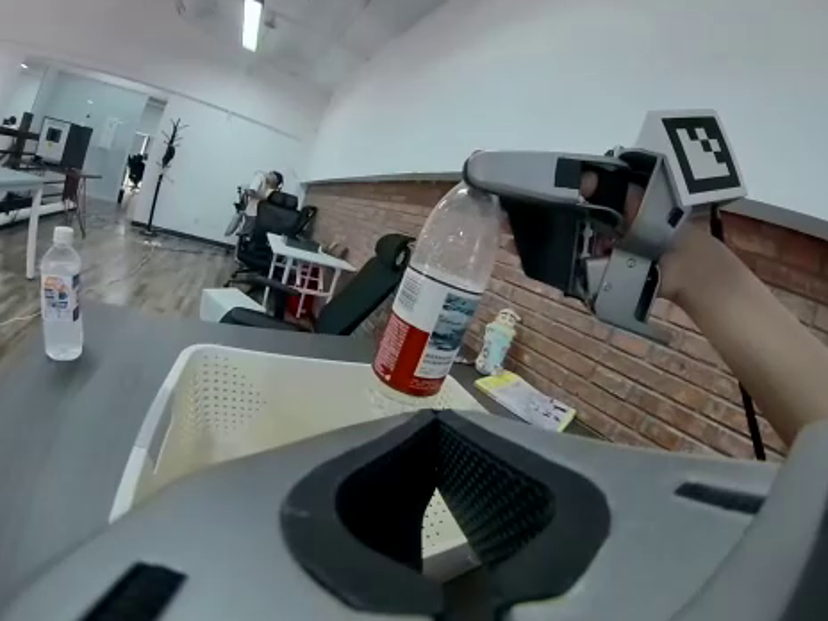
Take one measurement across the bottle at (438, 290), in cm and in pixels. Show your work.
Physical span ~ 5.7 cm
Opposite edges: (404, 277), (476, 306)
Span in pixels = sqrt((476 - 404)**2 + (306 - 277)**2) = 78 px
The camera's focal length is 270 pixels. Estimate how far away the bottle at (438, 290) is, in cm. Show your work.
Depth = focal length * physical span / span in pixels = 270 * 5.7 / 78 = 19.7 cm
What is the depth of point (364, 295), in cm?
117.1
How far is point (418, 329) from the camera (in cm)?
19.8
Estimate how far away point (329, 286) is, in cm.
197.2
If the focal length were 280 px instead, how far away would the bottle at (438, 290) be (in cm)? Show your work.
Depth = focal length * physical span / span in pixels = 280 * 5.7 / 78 = 20.5 cm
